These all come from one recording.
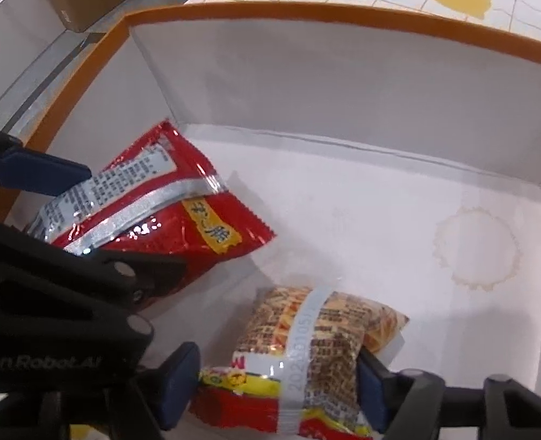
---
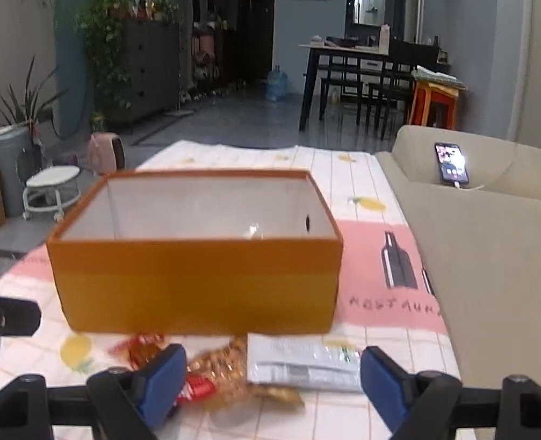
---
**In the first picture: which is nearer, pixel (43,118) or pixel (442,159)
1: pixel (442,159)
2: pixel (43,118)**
2

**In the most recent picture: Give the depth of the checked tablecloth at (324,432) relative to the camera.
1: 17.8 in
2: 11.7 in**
2

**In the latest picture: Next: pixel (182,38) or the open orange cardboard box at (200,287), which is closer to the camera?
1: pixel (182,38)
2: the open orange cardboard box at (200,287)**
2

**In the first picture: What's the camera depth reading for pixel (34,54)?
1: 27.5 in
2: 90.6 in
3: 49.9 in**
3

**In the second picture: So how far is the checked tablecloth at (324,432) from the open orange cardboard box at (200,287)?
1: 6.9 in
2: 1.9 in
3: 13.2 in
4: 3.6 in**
1

